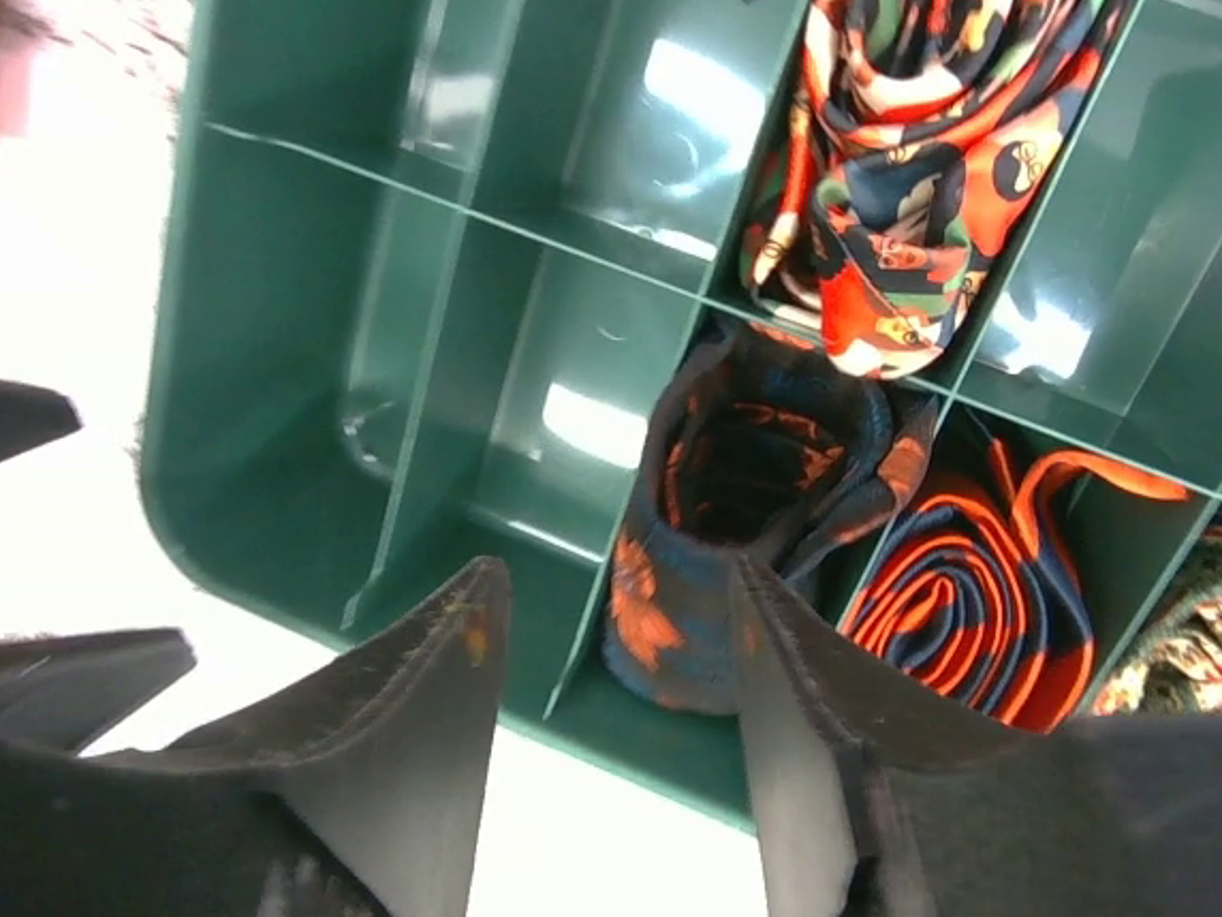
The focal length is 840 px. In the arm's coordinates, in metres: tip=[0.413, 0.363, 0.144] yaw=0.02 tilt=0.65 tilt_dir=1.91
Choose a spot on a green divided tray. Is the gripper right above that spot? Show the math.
Green divided tray: pixel (419, 255)
Where the gripper would land: (676, 489)
Error right in the picture ≈ -0.099 m
Error up in the picture ≈ 0.053 m
Picture right, in the arm's axes = (cos(yaw), sin(yaw)) = (cos(0.02), sin(0.02)) = (1.000, 0.020)
Picture up, in the arm's axes = (-sin(yaw), cos(yaw)) = (-0.020, 1.000)
Move = error right × picture right + error up × picture up = -0.099 × (1.000, 0.020) + 0.053 × (-0.020, 1.000) = (-0.100, 0.051) m
Target = tip + move = (0.413, 0.363) + (-0.100, 0.051) = (0.313, 0.414) m
Length of the move = √((-0.100)² + 0.051²) = 0.112 m
Lined up (within 0.02 m)? 0.112 ≥ 0.02, so no
